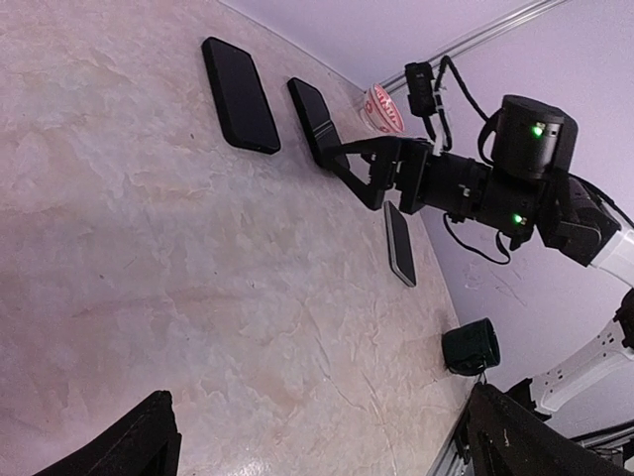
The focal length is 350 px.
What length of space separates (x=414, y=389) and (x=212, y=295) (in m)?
0.328

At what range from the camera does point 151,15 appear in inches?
11.35

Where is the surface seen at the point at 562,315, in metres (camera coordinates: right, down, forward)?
(0.541, 0.170, 0.632)

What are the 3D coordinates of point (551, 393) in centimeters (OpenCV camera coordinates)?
(39.4, 26.0, 46.0)

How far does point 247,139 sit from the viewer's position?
0.329 meters

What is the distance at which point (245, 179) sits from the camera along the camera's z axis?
32.2cm

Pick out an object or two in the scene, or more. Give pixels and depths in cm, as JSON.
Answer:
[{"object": "dark cup", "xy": [471, 349], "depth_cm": 53.3}]

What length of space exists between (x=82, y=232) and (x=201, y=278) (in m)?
0.091

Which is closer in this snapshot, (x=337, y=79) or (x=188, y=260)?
(x=188, y=260)

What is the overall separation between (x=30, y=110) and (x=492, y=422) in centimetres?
28.6

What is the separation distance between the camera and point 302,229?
0.366m

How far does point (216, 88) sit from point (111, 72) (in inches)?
4.59

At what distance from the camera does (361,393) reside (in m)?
0.339

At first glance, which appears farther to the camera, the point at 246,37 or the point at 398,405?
the point at 246,37

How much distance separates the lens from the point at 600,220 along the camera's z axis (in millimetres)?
243

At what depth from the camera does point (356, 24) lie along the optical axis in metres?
0.592

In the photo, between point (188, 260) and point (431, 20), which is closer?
point (188, 260)

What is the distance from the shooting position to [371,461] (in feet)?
1.007
